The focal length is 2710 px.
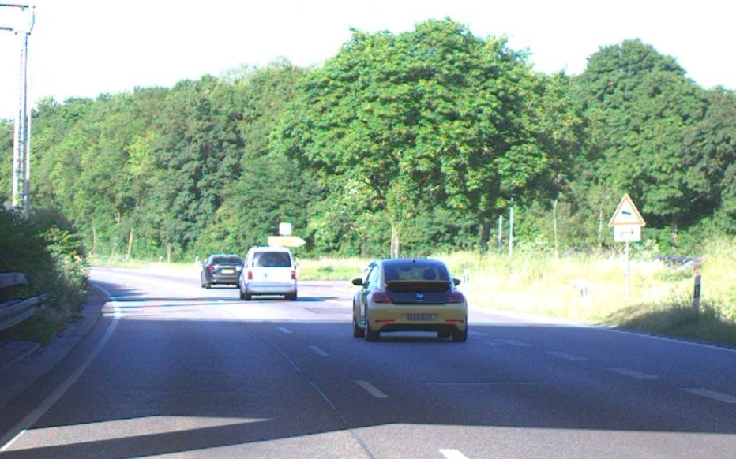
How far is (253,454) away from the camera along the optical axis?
847 inches

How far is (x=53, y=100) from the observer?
241 feet

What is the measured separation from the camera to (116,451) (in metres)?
21.7

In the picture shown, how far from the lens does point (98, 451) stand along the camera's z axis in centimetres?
2165

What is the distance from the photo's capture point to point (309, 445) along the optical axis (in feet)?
73.6

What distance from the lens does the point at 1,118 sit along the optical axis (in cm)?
4105

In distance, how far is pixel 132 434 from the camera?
941 inches
